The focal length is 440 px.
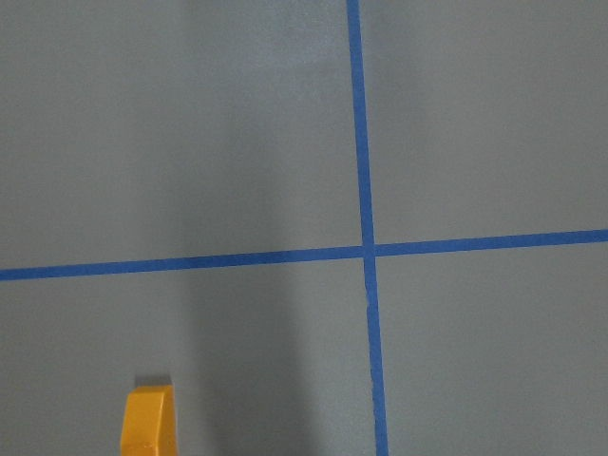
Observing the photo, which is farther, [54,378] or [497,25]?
[54,378]

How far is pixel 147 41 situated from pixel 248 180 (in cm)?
14.9

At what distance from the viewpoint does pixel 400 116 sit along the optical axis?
36.4cm

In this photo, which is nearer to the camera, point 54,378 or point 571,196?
point 571,196

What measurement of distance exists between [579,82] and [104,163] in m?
0.402

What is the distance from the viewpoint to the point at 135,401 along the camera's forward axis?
355mm

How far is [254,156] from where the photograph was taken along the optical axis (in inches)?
14.64

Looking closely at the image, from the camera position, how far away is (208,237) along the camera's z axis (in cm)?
37.4

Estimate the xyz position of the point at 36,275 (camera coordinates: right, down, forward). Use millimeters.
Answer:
(-235, 43, 384)

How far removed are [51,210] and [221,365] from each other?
20.1 cm

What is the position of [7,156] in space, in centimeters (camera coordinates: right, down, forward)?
(-26.3, -6.2, 38.6)

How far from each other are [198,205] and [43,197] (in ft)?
0.454

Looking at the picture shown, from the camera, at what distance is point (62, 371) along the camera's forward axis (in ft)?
1.256

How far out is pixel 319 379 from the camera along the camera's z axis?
36.8cm

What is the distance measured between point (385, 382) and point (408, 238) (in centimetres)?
12.1

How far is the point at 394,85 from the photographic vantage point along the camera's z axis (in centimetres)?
36.4

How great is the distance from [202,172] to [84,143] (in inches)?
4.26

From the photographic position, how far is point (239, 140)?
1.223ft

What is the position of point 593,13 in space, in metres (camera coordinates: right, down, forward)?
(0.234, -0.173, 0.354)

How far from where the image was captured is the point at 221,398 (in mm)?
374
